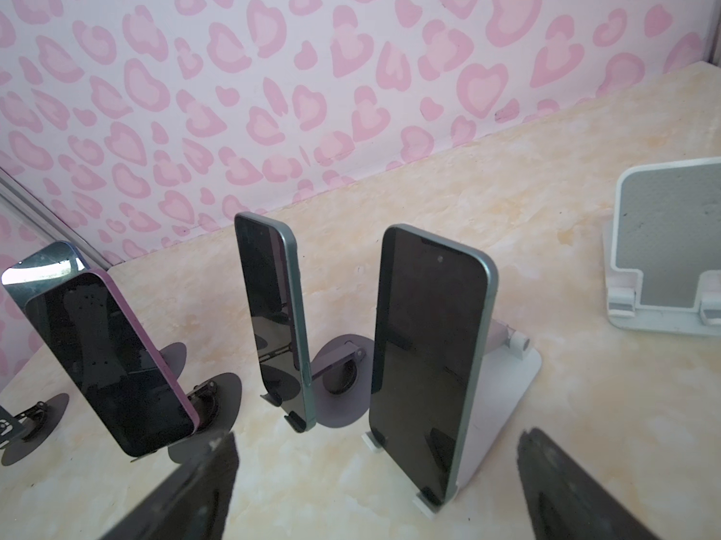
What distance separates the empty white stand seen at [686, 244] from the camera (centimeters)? 19.2
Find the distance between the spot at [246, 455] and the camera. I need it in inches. 11.4
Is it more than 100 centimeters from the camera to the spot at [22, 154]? No
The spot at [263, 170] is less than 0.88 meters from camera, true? Yes
